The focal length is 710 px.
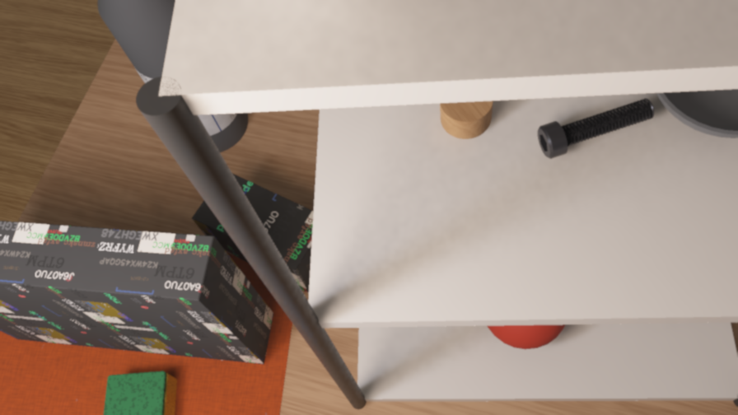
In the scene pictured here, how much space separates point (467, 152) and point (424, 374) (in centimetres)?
28.9

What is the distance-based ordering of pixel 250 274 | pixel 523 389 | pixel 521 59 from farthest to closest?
pixel 250 274 → pixel 523 389 → pixel 521 59

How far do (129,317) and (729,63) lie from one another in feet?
1.811

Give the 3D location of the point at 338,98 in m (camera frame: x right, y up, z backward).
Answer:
(-0.010, 0.037, -0.240)

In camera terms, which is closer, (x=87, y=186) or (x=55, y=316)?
(x=55, y=316)

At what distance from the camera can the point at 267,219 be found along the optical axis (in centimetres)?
74.6

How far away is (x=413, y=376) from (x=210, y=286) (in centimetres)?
24.5

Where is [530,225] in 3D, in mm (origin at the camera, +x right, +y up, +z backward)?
(112, -12, -491)

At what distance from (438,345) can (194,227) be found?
1.048 ft

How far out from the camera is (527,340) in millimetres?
668

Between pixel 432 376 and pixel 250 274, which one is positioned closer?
pixel 432 376

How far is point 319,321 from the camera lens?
18.82 inches

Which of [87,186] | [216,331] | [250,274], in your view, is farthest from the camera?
[87,186]

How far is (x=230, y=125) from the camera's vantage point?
0.850 meters

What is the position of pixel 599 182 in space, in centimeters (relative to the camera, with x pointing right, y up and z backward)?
(16.2, 1.8, -49.9)

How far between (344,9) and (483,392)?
0.537m

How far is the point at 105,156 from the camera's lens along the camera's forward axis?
89.6 centimetres

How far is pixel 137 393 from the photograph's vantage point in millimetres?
718

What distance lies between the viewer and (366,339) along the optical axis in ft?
2.434

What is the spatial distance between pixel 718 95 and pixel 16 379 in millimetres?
744

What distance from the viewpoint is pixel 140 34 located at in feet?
2.222

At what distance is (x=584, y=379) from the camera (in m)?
0.700
